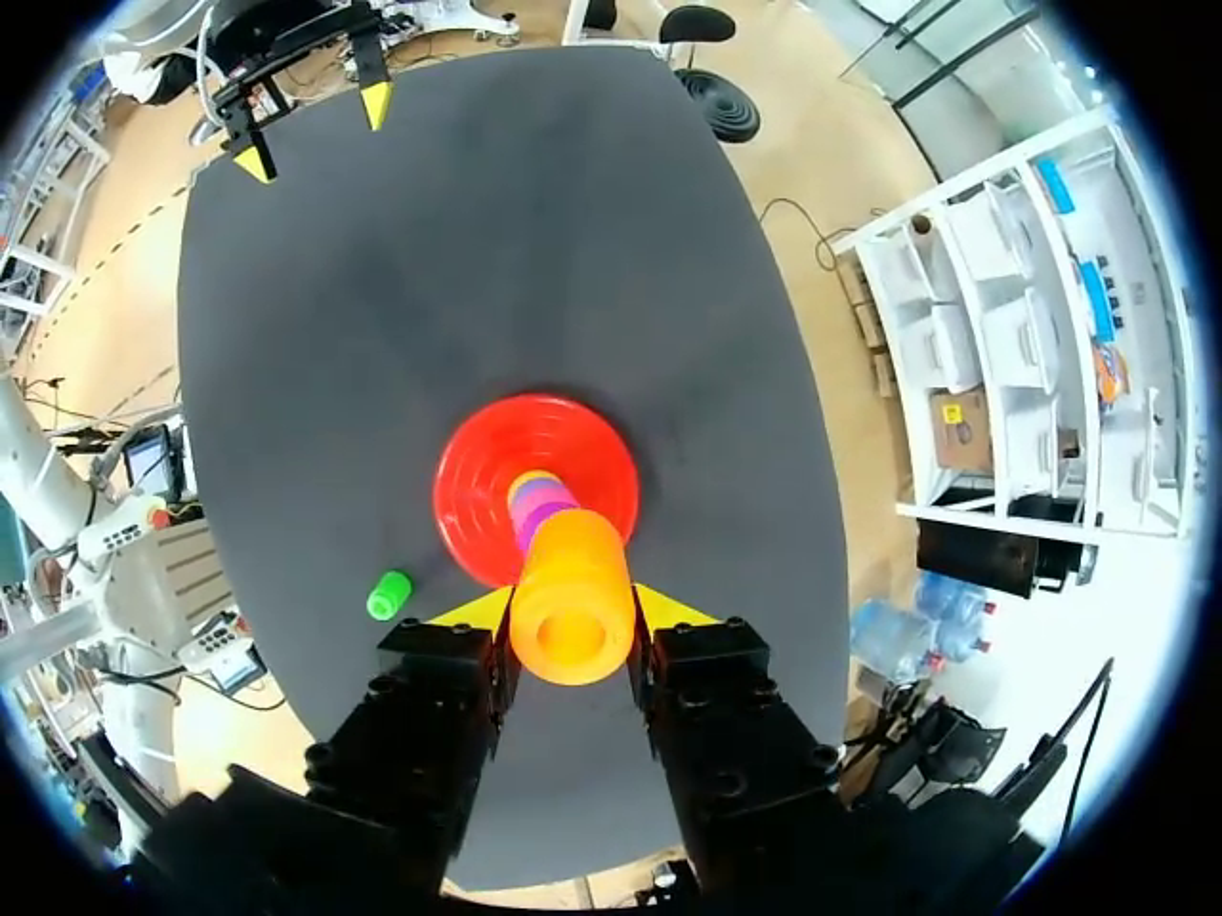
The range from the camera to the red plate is 31.8 cm.
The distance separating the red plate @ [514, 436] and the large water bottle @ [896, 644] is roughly 157.9 cm.
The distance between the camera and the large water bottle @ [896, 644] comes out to 103.1 cm.
